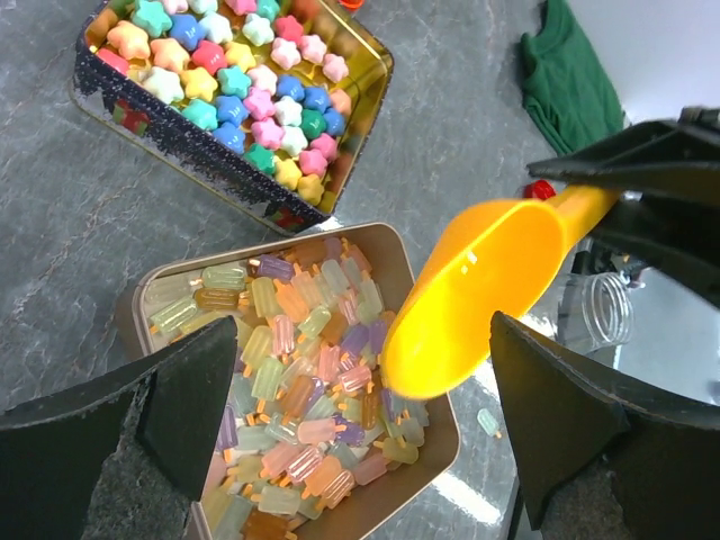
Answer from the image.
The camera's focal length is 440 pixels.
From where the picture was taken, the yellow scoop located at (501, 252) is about 0.21 m away.
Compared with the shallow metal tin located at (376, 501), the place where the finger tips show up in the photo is higher.
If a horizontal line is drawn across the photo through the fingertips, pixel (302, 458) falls below it.
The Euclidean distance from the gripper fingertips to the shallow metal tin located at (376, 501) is 0.20 m.
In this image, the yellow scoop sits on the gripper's right.
